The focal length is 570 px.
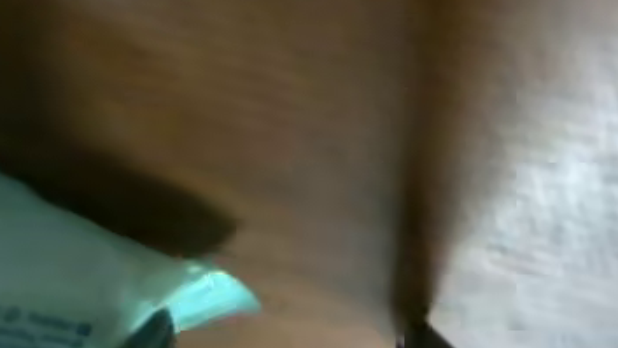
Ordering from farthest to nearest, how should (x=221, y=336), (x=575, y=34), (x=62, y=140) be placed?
1. (x=221, y=336)
2. (x=62, y=140)
3. (x=575, y=34)

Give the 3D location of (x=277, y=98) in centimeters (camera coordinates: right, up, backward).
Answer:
(-0.4, 0.9, -7.0)

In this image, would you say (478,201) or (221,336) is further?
(221,336)

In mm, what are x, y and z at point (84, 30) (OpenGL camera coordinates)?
(-27, 17, -66)

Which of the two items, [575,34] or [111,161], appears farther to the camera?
[111,161]

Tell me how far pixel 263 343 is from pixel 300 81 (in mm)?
62

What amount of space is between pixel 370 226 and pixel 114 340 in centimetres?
4.4

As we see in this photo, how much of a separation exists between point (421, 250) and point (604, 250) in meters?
0.025

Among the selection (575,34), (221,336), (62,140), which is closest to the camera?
(575,34)

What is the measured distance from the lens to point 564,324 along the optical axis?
92 millimetres

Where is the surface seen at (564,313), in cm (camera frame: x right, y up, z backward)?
(3.9, -2.1, -9.0)

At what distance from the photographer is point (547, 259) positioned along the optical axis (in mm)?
82

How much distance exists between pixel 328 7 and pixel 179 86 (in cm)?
2.2

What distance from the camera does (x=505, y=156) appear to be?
0.231 ft

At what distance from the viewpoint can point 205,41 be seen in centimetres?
6.5

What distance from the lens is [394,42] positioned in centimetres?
6.2

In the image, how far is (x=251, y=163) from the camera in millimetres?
78

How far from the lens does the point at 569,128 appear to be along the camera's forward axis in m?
0.066

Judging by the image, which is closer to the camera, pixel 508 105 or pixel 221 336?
pixel 508 105

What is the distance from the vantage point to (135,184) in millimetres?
84

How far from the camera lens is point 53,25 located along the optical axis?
6.6 centimetres

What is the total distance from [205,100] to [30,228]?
0.119 feet
